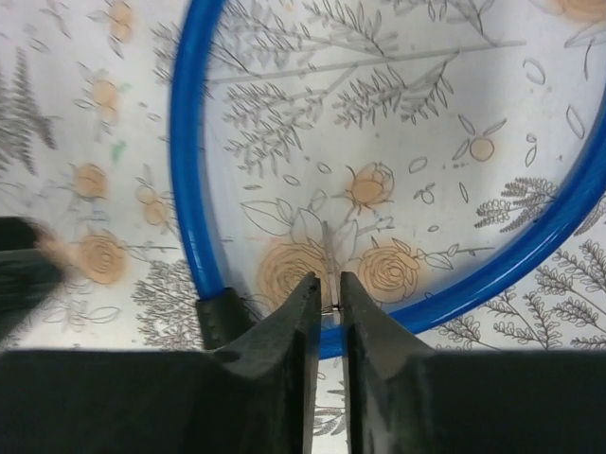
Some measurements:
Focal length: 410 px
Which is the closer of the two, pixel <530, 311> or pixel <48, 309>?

pixel <530, 311>

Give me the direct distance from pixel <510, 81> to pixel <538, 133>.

0.9 inches

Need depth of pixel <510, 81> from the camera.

6.0 inches

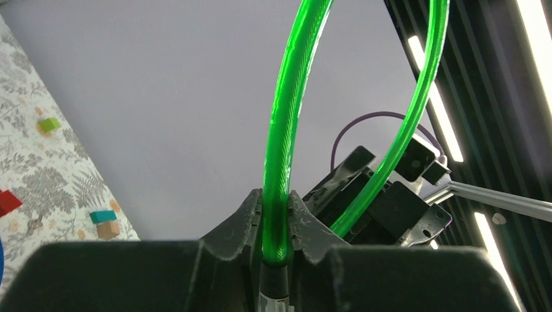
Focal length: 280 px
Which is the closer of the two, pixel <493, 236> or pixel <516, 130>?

pixel <516, 130>

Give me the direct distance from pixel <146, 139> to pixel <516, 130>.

96.2 inches

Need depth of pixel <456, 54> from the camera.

85.4 inches

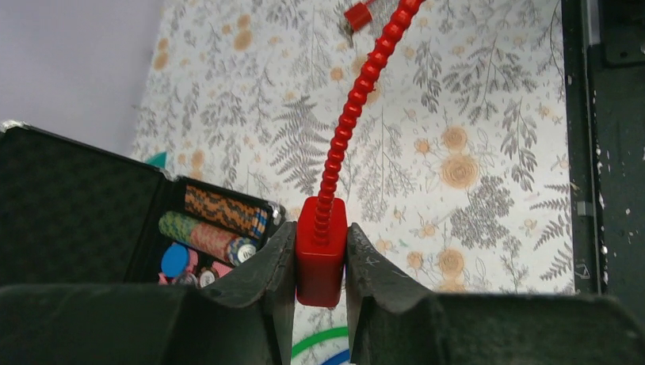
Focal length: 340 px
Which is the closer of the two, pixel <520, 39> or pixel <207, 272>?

pixel <520, 39>

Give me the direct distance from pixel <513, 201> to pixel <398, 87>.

8.0 inches

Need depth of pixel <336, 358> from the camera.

15.4 inches

